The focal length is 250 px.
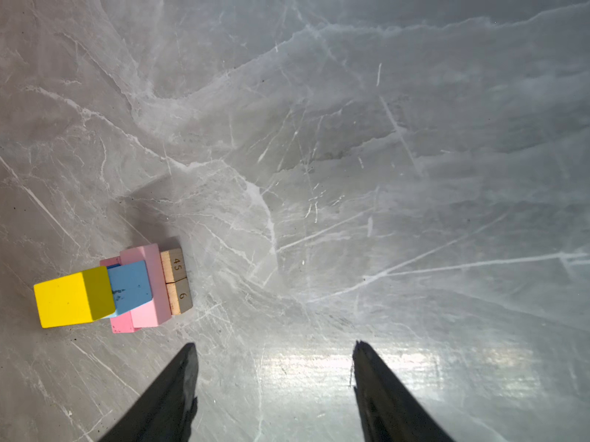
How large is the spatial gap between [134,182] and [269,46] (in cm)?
16.5

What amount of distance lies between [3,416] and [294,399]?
1.729 ft

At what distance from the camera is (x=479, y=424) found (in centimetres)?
14.7

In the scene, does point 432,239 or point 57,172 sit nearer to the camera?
point 432,239

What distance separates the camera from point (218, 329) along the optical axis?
0.20m

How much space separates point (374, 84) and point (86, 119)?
0.28 m

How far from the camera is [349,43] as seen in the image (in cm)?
15.1

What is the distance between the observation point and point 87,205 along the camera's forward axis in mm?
250

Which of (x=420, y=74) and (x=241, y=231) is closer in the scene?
(x=420, y=74)

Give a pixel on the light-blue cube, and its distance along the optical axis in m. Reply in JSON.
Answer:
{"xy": [129, 284], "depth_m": 0.169}

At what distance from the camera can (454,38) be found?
13.4cm

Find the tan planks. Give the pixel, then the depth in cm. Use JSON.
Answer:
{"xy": [179, 285], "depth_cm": 20.1}

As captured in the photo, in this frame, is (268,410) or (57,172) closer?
(268,410)

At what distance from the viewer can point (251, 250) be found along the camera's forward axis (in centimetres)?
18.6

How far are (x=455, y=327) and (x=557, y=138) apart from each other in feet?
0.33

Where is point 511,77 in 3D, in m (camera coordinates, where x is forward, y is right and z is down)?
(0.129, 0.105, -0.066)

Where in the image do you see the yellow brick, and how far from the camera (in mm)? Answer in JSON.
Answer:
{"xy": [63, 300], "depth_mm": 150}

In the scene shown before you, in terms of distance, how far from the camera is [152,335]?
0.23 m

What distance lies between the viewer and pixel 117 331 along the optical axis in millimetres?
203

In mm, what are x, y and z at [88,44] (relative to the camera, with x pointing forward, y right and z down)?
(230, -209, -167)

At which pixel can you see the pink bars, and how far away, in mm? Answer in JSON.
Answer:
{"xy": [160, 298], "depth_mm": 191}
